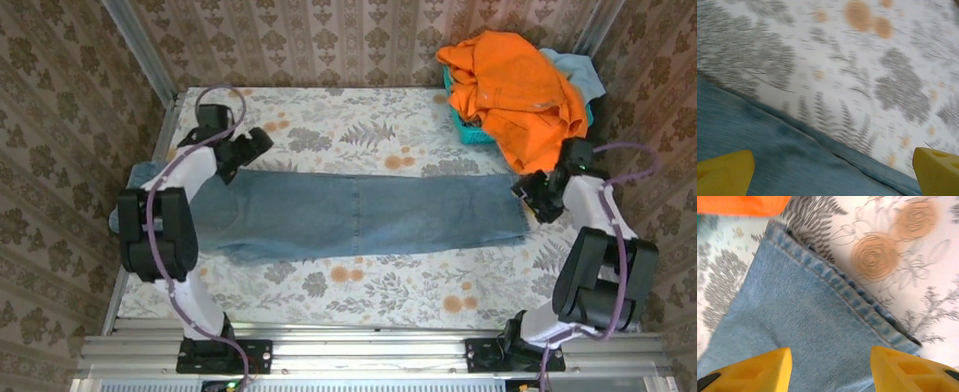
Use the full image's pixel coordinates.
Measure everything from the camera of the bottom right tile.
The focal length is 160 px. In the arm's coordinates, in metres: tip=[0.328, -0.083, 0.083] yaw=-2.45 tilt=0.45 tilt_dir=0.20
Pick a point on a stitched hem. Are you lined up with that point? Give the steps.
Stitched hem: pixel (860, 300)
Where the gripper would land: (855, 319)
Error right in the image ≈ 0.005 m
Error up in the image ≈ 0.018 m
Image right, in the arm's axes = (cos(yaw), sin(yaw)) = (cos(-2.45), sin(-2.45)) = (-0.770, -0.638)
Image up, in the arm's axes = (-sin(yaw), cos(yaw)) = (0.638, -0.770)
Move = error right × image right + error up × image up = 0.005 × (-0.770, -0.638) + 0.018 × (0.638, -0.770) = (0.008, -0.017) m
New position = tip + move = (0.328, -0.083) + (0.008, -0.017) = (0.336, -0.100) m
Length of the move = √(0.008² + (-0.017)²) = 0.019 m
Lined up (within 0.02 m)? 0.019 < 0.02, so yes
